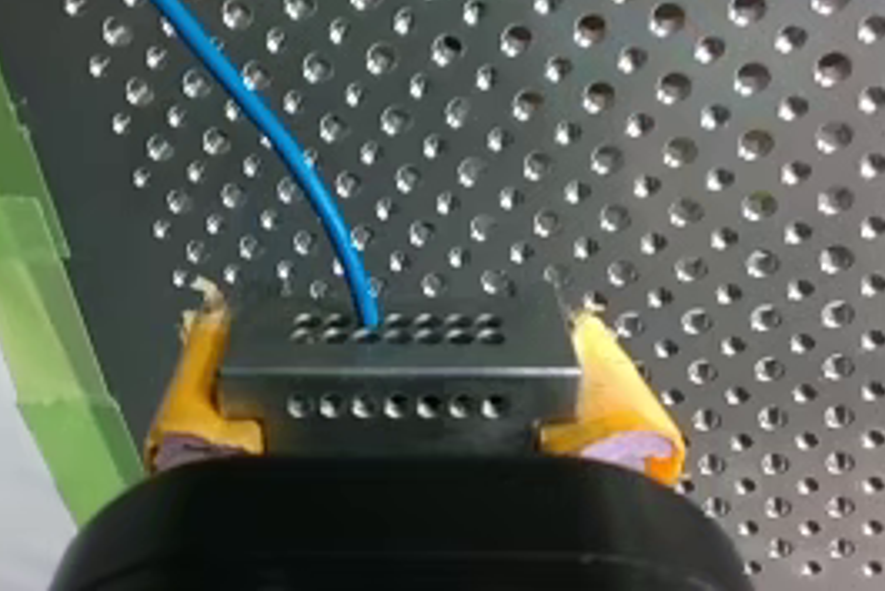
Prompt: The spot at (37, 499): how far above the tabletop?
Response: 0.000 m

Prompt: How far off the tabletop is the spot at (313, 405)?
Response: 0.178 m

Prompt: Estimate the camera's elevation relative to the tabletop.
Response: 0.256 m

